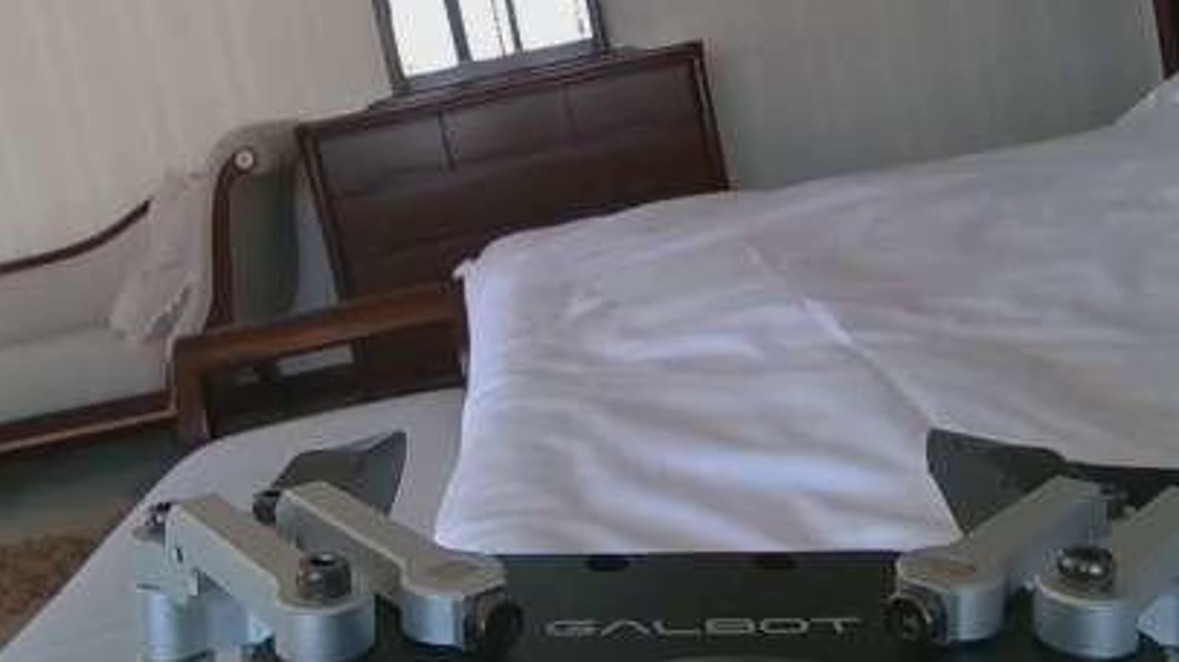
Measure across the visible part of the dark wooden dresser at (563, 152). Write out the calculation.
Actual span ≈ 112.8 cm
Edge pixels: (320, 213), (711, 116)
Apparent span = √((711 - 320)² + (213 - 116)²) = 403 px
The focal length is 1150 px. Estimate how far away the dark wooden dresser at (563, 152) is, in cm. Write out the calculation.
Distance = focal length × actual span / apparent span = 1150 × 112.8 / 403 = 321.9 cm
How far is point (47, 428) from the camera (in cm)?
301.0
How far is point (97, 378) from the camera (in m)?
3.024
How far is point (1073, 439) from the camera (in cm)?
58.3
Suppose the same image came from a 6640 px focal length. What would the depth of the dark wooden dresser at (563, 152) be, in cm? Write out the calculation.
Distance = focal length × actual span / apparent span = 6640 × 112.8 / 403 = 1858.5 cm
